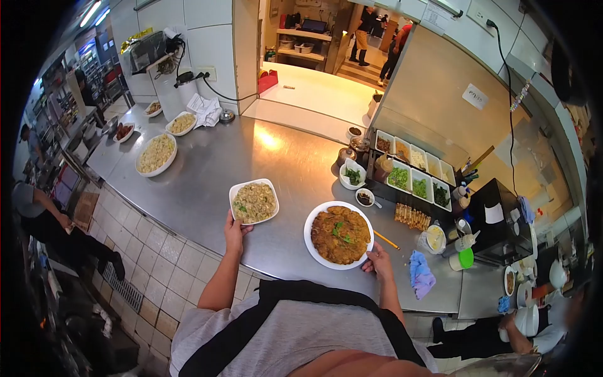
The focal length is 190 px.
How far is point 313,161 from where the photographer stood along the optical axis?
2.470 feet

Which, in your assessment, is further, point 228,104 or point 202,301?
point 228,104

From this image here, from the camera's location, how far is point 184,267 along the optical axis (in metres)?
1.215

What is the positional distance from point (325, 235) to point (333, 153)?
377 mm

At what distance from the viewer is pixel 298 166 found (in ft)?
2.400

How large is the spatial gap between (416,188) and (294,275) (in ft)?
1.903

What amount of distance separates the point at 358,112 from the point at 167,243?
1.736m

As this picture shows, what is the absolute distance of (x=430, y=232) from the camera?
2.086ft

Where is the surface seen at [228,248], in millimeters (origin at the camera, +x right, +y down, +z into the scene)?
(-212, 135, 478)

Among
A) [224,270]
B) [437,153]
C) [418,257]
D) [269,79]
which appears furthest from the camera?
[269,79]

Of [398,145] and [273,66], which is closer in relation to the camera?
[398,145]

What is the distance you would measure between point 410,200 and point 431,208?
0.111 meters

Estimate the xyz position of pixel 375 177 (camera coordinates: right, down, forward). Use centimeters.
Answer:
(23.9, -7.4, 65.0)

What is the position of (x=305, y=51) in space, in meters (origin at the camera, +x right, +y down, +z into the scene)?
(-0.030, -2.443, 2.515)

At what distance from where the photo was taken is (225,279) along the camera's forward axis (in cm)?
41.4

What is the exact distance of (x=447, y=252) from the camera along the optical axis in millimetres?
634

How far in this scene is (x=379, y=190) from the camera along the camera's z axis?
71.7cm

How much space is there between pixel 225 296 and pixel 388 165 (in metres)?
0.610

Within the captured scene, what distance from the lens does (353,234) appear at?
1.964 ft

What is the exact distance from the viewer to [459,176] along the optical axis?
0.718 meters

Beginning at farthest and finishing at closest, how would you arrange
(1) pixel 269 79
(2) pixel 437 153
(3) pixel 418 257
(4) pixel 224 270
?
(1) pixel 269 79
(2) pixel 437 153
(3) pixel 418 257
(4) pixel 224 270

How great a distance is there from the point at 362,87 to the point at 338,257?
118.9cm

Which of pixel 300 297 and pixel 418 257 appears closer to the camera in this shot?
pixel 300 297
